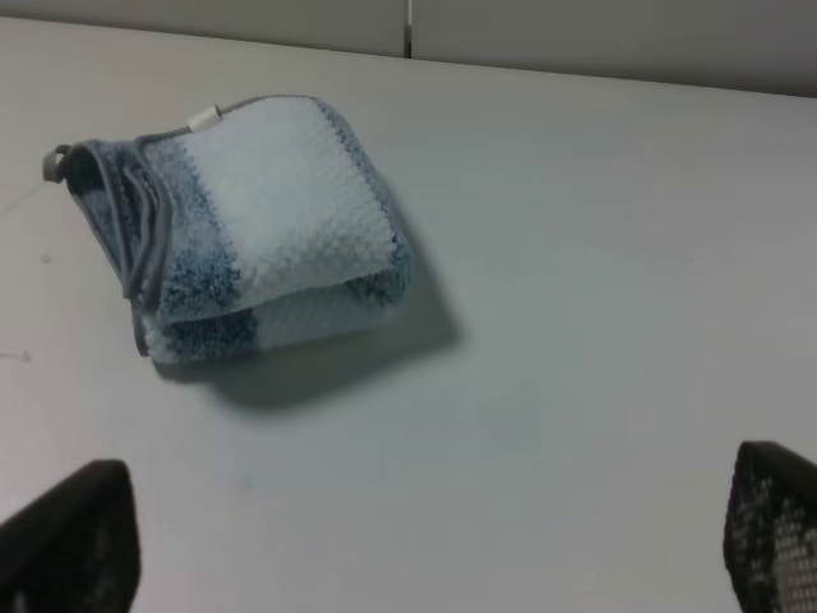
How wide should I open the fingers to get around the towel?
a: 11.2 centimeters b: 16.3 centimeters

b

Looking at this photo, what's the depth of the towel?
a: 147.8 centimeters b: 78.5 centimeters c: 41.7 centimeters d: 22.1 centimeters

c

